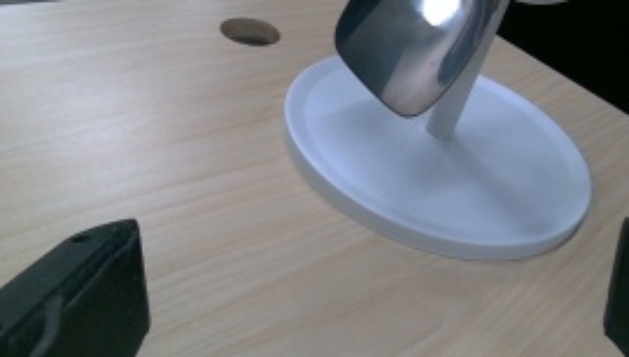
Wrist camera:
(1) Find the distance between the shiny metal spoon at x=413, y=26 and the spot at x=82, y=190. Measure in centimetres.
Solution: Straight line: 18.6 cm.
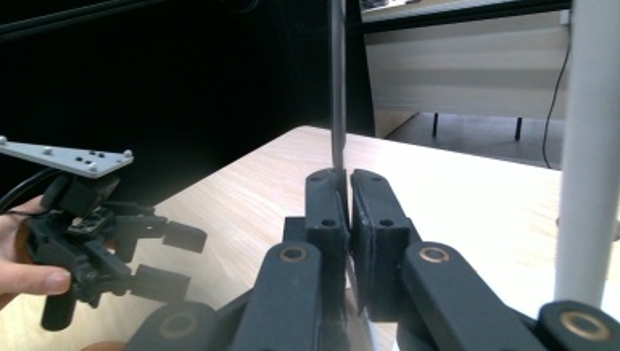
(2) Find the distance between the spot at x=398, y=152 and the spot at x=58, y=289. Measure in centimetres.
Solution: Straight line: 44.7 cm.
